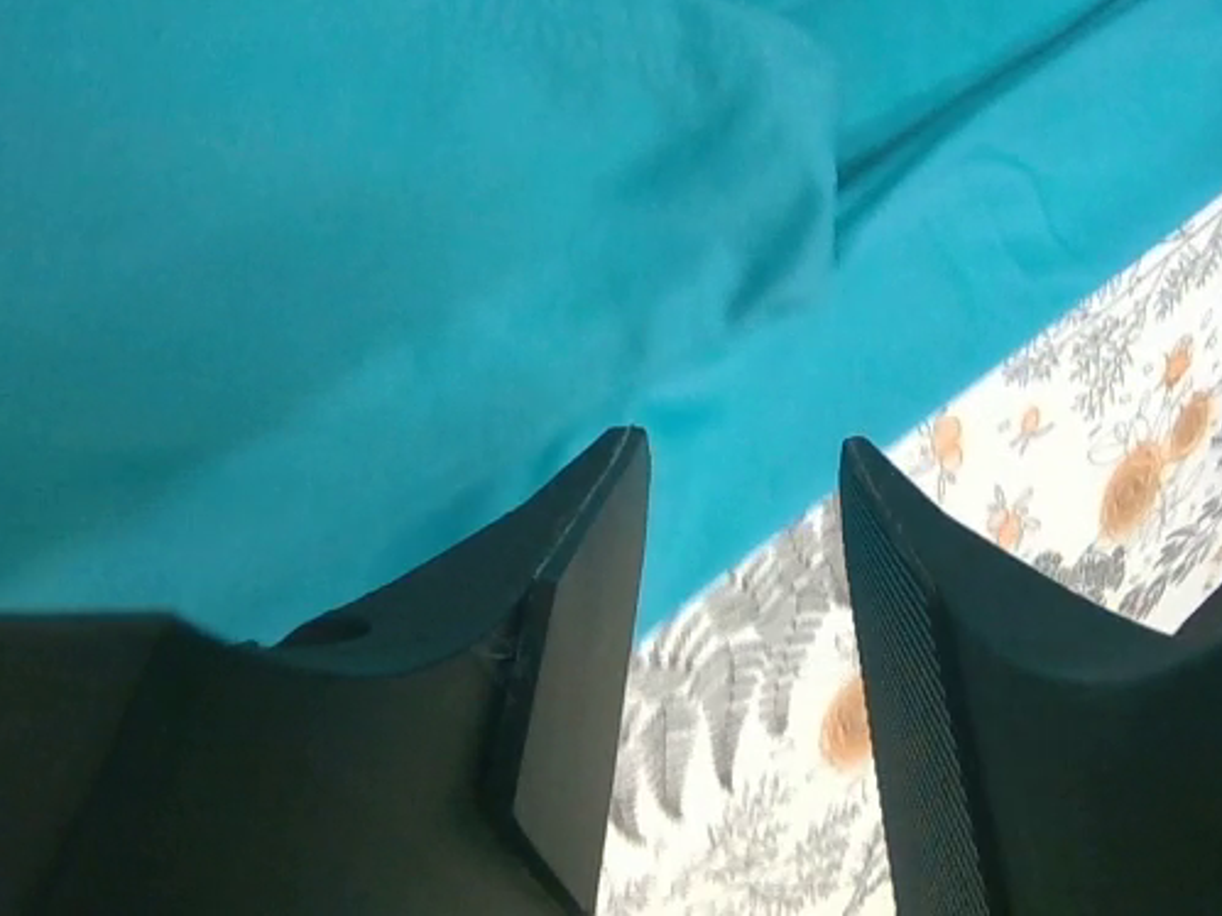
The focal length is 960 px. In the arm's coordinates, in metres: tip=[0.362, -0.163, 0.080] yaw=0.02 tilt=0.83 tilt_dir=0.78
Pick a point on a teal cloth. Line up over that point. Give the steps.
Teal cloth: pixel (466, 106)
Where the gripper would land: (557, 349)
Offset right in the image ≈ -0.011 m
Offset up in the image ≈ 0.047 m
Image right, in the arm's axes = (cos(yaw), sin(yaw)) = (cos(0.02), sin(0.02)) = (1.000, 0.020)
Image up, in the arm's axes = (-sin(yaw), cos(yaw)) = (-0.020, 1.000)
Move = offset right × image right + offset up × image up = -0.011 × (1.000, 0.020) + 0.047 × (-0.020, 1.000) = (-0.012, 0.047) m
Goal = tip + move = (0.362, -0.163) + (-0.012, 0.047) = (0.350, -0.116) m
Length of the move = √((-0.012)² + 0.047²) = 0.049 m
Lined up before the move (within 0.02 m)? 0.049 ≥ 0.02, so no
